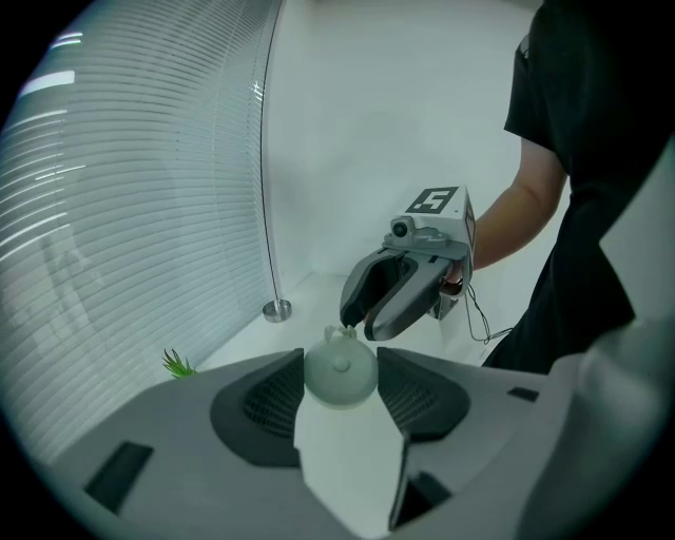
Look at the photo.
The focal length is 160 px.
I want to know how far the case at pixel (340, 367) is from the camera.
Approximately 9.2 centimetres
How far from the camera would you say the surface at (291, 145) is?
Approximately 52.8 centimetres
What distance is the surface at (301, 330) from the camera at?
Approximately 46.0 centimetres
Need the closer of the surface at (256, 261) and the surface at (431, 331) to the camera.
The surface at (431, 331)
